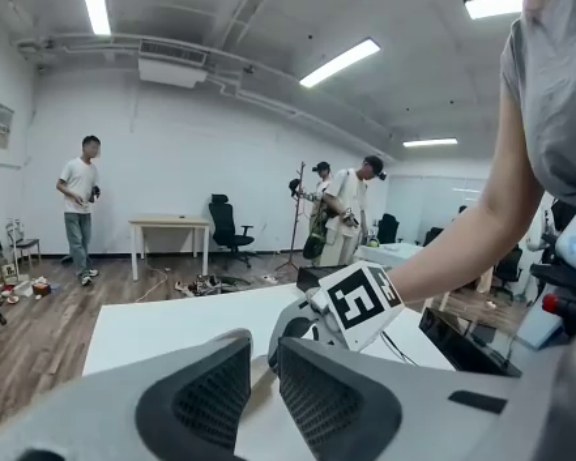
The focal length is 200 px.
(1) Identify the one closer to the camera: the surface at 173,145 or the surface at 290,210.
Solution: The surface at 173,145
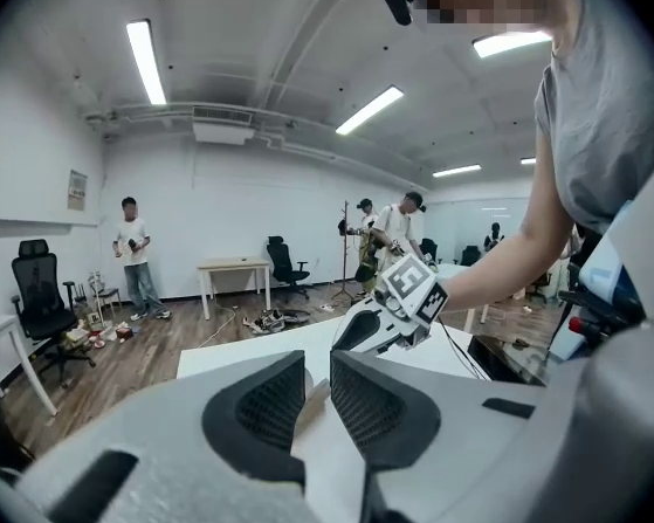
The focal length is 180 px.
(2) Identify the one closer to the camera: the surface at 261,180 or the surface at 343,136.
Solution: The surface at 261,180
